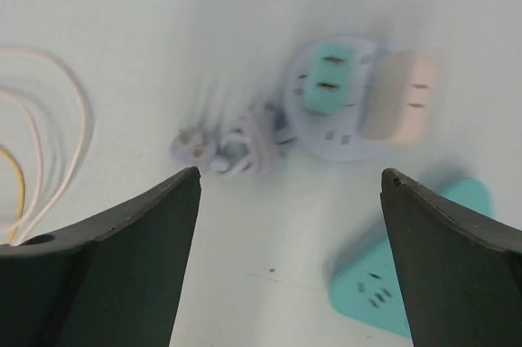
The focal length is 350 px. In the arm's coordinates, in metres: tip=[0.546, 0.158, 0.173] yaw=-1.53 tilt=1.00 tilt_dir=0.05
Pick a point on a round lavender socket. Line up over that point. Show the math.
Round lavender socket: pixel (336, 111)
Going straight down, the gripper lands at: (294, 174)
Offset right in the image ≈ 0.031 m
Offset up in the image ≈ 0.046 m
Image right, in the arm's axes = (cos(yaw), sin(yaw)) = (cos(-1.53), sin(-1.53)) = (0.041, -0.999)
Image up, in the arm's axes = (-sin(yaw), cos(yaw)) = (0.999, 0.041)
Move = offset right × image right + offset up × image up = 0.031 × (0.041, -0.999) + 0.046 × (0.999, 0.041) = (0.047, -0.029) m
New position = tip + move = (0.546, 0.158) + (0.047, -0.029) = (0.593, 0.129) m
Distance to move = √(0.047² + (-0.029)²) = 0.055 m
Lined up before the move (within 0.02 m)? 0.055 ≥ 0.02, so no
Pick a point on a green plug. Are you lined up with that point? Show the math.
Green plug: pixel (323, 80)
Going straight down, the gripper lands at: (294, 174)
Offset right in the image ≈ 0.022 m
Offset up in the image ≈ 0.067 m
Image right, in the arm's axes = (cos(yaw), sin(yaw)) = (cos(-1.53), sin(-1.53)) = (0.041, -0.999)
Image up, in the arm's axes = (-sin(yaw), cos(yaw)) = (0.999, 0.041)
Move = offset right × image right + offset up × image up = 0.022 × (0.041, -0.999) + 0.067 × (0.999, 0.041) = (0.068, -0.019) m
New position = tip + move = (0.546, 0.158) + (0.068, -0.019) = (0.614, 0.139) m
Distance to move = √(0.068² + (-0.019)²) = 0.071 m
Lined up (within 0.02 m)? 0.071 ≥ 0.02, so no
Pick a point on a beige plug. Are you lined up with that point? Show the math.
Beige plug: pixel (400, 100)
Going straight down, the gripper lands at: (294, 174)
Offset right in the image ≈ 0.074 m
Offset up in the image ≈ 0.050 m
Image right, in the arm's axes = (cos(yaw), sin(yaw)) = (cos(-1.53), sin(-1.53)) = (0.041, -0.999)
Image up, in the arm's axes = (-sin(yaw), cos(yaw)) = (0.999, 0.041)
Move = offset right × image right + offset up × image up = 0.074 × (0.041, -0.999) + 0.050 × (0.999, 0.041) = (0.053, -0.072) m
New position = tip + move = (0.546, 0.158) + (0.053, -0.072) = (0.599, 0.086) m
Distance to move = √(0.053² + (-0.072)²) = 0.089 m
Lined up (within 0.02 m)? 0.089 ≥ 0.02, so no
